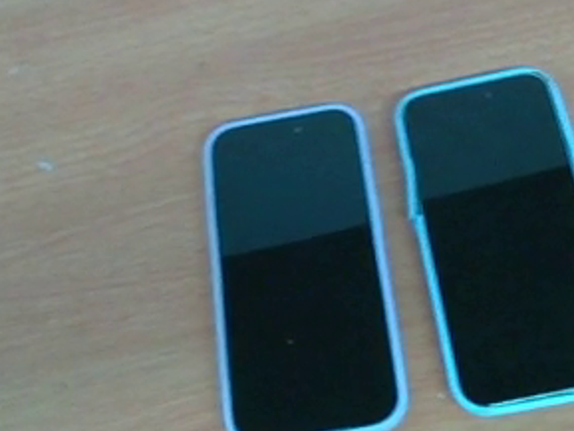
Question: Please verify whether the lens is less than 10 in from point (18, 290).
Answer: No

Question: Depth reading at point (316, 358)?
Answer: Approximately 12.7 in.

Question: Please give distance of point (316, 358) from point (332, 279).
Answer: approx 1.4 in

Question: the depth at point (136, 356)?
Answer: It's 13.8 in away.

Question: the depth at point (116, 14)?
Answer: Close to 16.6 in.

Question: What is the depth value of point (296, 288)?
Answer: It's roughly 13.2 in from the lens.

Question: Point (136, 356) is how far from point (296, 288)?
Answer: It's about 3.1 in.

Question: how far away is point (515, 205) from point (116, 14)
Answer: 9.2 in or so.

